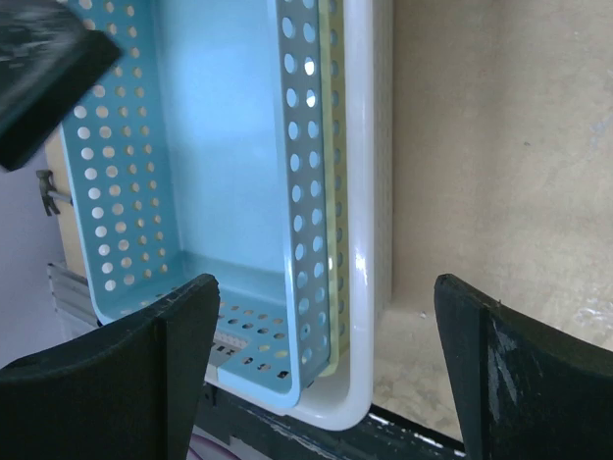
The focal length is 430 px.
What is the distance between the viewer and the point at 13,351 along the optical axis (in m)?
0.675

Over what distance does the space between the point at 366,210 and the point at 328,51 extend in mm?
76

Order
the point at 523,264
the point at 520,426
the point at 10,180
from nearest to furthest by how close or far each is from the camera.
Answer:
the point at 520,426, the point at 523,264, the point at 10,180

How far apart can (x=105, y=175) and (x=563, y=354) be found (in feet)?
1.091

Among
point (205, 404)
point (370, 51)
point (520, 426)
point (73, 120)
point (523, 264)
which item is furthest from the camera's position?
point (205, 404)

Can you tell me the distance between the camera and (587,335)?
24.5 cm

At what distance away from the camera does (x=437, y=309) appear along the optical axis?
14.3 cm

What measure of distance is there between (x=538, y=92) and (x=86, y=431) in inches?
10.18

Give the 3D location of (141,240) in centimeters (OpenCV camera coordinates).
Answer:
(-13.6, 0.9, 36.1)

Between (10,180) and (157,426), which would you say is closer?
(157,426)

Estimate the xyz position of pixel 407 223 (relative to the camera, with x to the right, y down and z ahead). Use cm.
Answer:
(7.2, -0.5, 30.2)

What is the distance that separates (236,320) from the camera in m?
0.309

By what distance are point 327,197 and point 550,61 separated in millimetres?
145

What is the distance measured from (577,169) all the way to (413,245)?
0.115 m

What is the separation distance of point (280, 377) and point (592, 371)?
0.671 ft

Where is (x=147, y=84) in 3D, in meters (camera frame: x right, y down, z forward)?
(-0.127, -0.116, 0.350)

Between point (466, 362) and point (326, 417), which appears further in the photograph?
point (326, 417)

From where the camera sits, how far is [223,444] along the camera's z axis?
51.0cm

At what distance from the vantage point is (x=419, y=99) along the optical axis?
278 mm

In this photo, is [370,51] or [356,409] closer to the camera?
[370,51]

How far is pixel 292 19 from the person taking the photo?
18.5 centimetres

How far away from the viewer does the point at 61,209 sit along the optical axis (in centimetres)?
63.1

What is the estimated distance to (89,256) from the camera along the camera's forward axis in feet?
1.081
